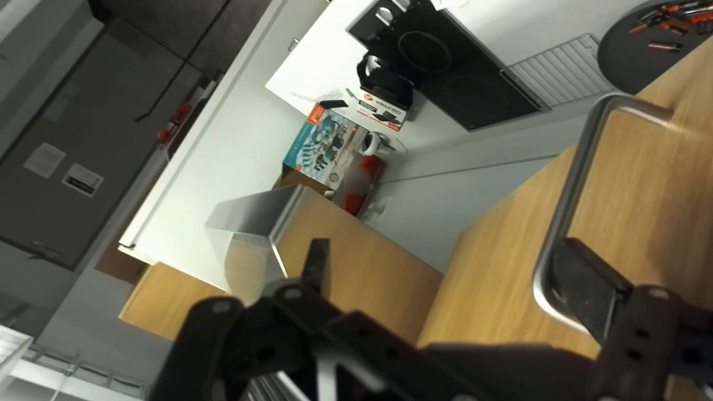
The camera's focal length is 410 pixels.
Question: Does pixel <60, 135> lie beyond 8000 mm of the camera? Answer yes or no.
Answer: no

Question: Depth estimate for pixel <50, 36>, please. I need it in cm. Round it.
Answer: 443 cm

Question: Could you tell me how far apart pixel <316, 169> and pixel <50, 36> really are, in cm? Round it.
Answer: 453 cm

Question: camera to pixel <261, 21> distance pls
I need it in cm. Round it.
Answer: 201 cm

